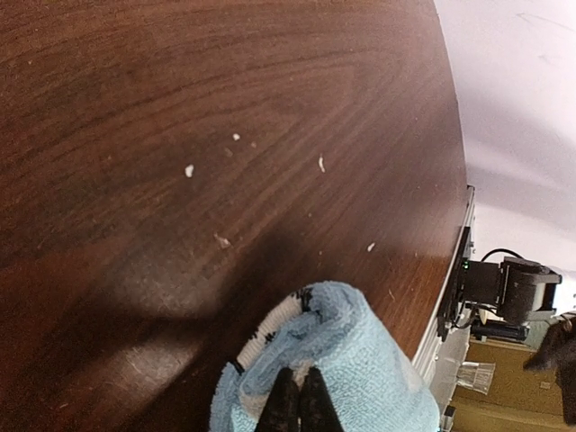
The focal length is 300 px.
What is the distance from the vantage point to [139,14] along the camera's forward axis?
65mm

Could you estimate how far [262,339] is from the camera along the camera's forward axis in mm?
103

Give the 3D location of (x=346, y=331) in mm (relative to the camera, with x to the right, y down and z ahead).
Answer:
(16, 33, 89)

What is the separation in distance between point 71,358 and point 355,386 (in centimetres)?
8.6

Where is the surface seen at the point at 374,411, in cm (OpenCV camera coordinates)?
(2.9, 6.8, 9.4)

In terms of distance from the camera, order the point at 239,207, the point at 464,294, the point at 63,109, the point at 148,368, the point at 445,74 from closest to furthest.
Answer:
1. the point at 63,109
2. the point at 148,368
3. the point at 239,207
4. the point at 445,74
5. the point at 464,294

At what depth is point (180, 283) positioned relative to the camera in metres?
0.085

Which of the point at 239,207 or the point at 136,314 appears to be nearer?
the point at 136,314

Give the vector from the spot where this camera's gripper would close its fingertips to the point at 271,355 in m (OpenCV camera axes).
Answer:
(-0.009, -0.009, 0.003)

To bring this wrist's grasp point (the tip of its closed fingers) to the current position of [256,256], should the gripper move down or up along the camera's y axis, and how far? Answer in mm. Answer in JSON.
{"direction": "up", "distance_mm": 42}

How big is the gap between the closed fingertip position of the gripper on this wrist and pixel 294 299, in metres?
0.029

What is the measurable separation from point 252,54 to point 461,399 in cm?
282.9

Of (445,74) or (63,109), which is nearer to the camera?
(63,109)

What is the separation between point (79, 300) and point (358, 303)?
0.272 feet

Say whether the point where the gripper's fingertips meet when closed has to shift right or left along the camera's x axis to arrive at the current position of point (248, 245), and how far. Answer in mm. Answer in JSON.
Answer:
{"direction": "left", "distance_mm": 18}

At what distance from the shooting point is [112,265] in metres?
0.069

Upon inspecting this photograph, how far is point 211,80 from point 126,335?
0.266ft

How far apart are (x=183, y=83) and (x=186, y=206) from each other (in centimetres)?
3.7

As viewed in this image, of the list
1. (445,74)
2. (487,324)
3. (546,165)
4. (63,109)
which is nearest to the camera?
(63,109)

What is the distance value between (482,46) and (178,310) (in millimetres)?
525

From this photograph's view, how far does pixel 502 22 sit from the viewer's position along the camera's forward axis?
0.317 metres

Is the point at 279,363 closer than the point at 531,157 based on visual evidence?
Yes

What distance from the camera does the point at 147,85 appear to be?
7.1 cm

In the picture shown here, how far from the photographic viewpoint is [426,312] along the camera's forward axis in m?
0.304

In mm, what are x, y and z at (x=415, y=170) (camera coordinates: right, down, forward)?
(101, -45, 238)

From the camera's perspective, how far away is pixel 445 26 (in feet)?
1.196

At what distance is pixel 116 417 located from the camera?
67 millimetres
